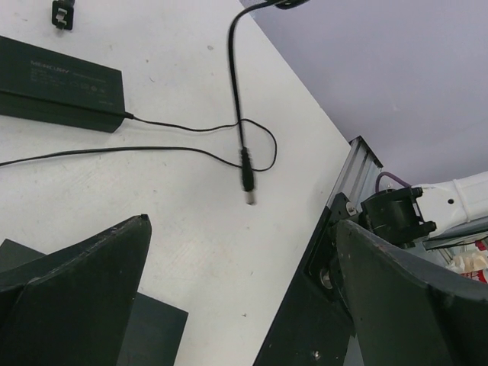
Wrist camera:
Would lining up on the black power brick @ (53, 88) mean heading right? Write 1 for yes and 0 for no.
0
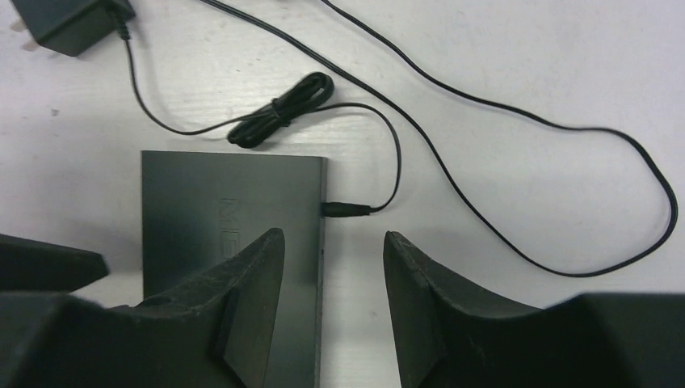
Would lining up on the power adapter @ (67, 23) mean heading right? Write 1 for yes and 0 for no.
0
